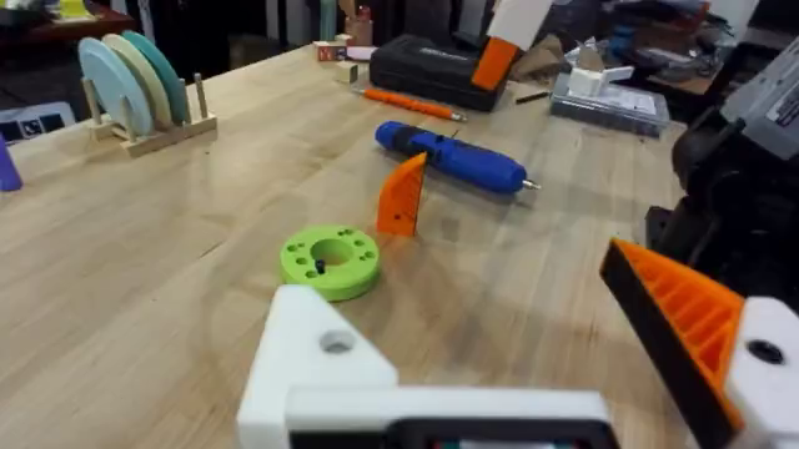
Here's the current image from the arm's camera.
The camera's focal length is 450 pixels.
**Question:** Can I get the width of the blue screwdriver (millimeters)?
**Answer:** Around 43 millimetres

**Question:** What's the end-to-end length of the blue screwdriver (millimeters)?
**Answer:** Around 223 millimetres

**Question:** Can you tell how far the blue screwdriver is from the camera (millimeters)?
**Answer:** Around 541 millimetres

